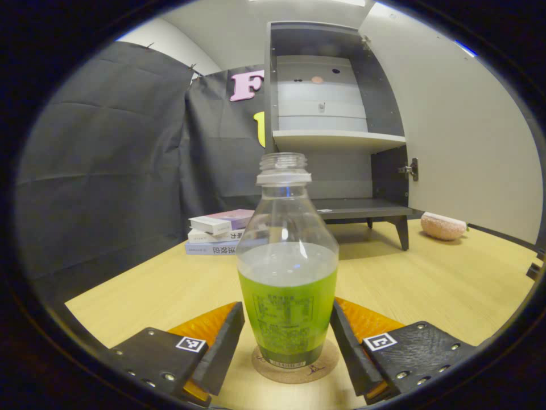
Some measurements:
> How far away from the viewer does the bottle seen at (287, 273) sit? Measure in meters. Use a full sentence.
Relative to the camera, the bottle seen at (287, 273) sits at a depth of 0.095 meters.
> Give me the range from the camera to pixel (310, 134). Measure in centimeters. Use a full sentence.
In this image, the depth of pixel (310, 134) is roughly 37.2 centimeters.
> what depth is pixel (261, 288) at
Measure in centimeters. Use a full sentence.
The range from the camera to pixel (261, 288) is 9.6 centimeters.
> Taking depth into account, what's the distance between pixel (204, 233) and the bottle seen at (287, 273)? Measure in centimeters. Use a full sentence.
The distance of pixel (204, 233) from the bottle seen at (287, 273) is about 49.0 centimeters.
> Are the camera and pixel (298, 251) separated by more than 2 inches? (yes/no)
yes
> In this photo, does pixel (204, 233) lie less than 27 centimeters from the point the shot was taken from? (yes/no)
no
